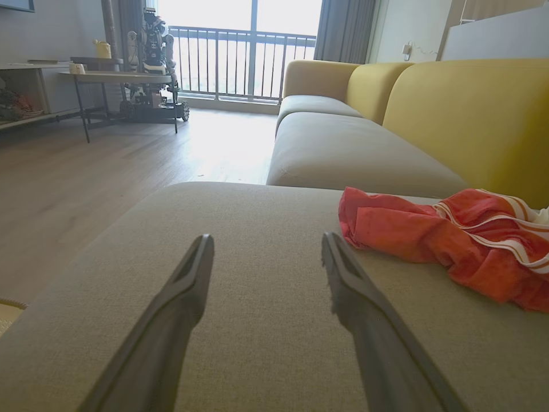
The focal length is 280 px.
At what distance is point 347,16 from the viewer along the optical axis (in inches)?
134.78

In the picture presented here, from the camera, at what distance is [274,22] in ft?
12.115

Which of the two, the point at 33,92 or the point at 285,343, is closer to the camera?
the point at 285,343

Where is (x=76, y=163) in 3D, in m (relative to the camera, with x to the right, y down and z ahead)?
(-1.219, -0.264, 1.675)

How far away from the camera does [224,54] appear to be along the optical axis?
3.868 m

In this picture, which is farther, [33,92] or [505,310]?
[33,92]

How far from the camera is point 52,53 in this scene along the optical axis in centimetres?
247.2

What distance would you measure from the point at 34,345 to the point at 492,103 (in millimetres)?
1098

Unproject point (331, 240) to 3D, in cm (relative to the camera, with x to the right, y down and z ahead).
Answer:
(2.0, 1.2, 9.8)

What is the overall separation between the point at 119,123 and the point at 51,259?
7.083ft

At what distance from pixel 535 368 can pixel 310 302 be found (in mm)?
206

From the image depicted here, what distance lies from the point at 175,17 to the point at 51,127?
237.2 cm

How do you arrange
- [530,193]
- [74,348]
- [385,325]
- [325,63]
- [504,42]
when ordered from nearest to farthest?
1. [385,325]
2. [74,348]
3. [530,193]
4. [504,42]
5. [325,63]

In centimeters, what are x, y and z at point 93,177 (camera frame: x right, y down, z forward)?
(-100.5, -16.1, 151.4)

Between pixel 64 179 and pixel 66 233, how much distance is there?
587 mm

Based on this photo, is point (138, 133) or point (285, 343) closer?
point (285, 343)

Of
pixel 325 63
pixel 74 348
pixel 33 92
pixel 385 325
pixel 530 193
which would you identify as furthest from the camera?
pixel 325 63

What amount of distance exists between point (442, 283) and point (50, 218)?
138.1 cm

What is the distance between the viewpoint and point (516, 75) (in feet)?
2.491

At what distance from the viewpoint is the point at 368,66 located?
2.311m

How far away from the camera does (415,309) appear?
28.0 cm

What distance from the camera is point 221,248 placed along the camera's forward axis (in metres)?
0.349

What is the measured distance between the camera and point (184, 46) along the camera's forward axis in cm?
385.1
